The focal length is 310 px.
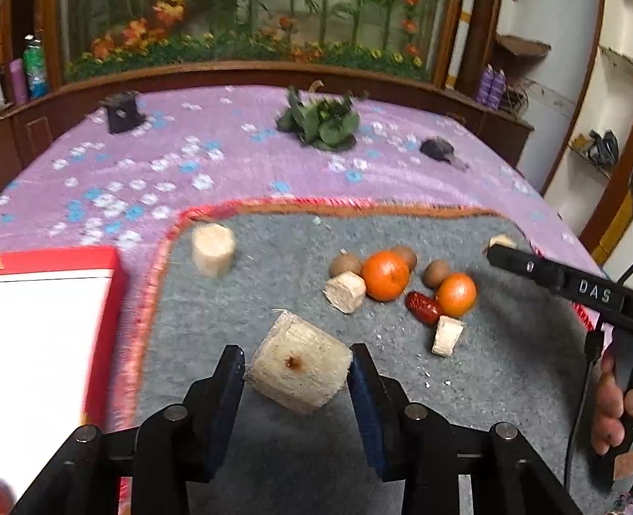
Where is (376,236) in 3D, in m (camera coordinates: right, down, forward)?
(0.053, -0.019, 0.277)

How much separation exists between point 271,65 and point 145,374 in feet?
4.180

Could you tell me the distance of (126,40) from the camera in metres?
0.893

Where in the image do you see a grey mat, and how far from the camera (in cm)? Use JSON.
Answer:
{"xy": [289, 457], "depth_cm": 13.4}

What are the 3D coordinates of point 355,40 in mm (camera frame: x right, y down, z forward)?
(197, -994, 1183)

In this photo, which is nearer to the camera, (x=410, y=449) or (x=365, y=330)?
(x=410, y=449)

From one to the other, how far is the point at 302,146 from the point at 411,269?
26.4 centimetres

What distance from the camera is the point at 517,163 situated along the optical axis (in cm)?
148.7

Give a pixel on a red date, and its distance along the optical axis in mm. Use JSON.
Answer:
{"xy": [422, 307], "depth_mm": 209}

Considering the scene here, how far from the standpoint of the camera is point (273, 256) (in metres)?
0.238

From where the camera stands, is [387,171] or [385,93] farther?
[385,93]

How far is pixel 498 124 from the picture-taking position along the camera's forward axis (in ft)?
4.274

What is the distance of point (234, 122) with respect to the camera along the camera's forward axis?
1.549 feet

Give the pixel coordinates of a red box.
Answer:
[106, 264]

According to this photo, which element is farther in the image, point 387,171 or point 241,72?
point 241,72

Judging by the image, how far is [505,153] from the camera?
1426 millimetres

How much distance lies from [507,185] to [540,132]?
1.387 m

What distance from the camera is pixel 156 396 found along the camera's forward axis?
0.143 meters

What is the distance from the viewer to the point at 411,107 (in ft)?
4.358

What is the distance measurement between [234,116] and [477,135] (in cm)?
131.6
